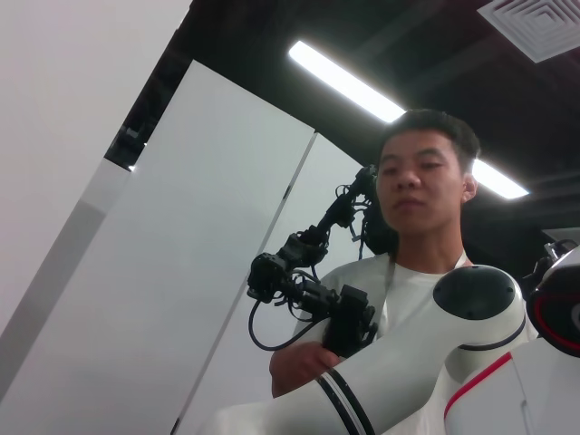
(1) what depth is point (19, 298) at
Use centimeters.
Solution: 69.5cm.
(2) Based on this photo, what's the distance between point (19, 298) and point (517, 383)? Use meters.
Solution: My estimate is 0.584m.
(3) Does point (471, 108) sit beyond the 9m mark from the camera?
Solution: nope
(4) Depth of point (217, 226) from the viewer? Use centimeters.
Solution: Roughly 136.8cm.
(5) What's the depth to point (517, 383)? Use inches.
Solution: I'd estimate 14.5in.
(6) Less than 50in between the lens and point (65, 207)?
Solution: yep
